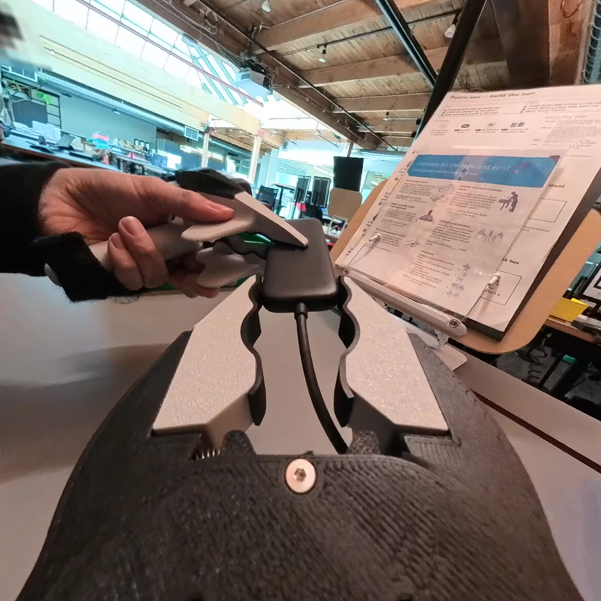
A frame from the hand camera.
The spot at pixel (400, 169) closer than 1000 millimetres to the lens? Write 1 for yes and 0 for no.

1

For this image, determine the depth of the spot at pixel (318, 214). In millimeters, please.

4476

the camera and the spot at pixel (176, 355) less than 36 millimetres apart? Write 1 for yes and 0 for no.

0

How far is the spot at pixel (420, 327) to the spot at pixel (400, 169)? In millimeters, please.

337

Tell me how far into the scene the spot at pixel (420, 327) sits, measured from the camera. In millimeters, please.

572

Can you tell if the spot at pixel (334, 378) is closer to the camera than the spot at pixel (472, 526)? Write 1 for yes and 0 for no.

0

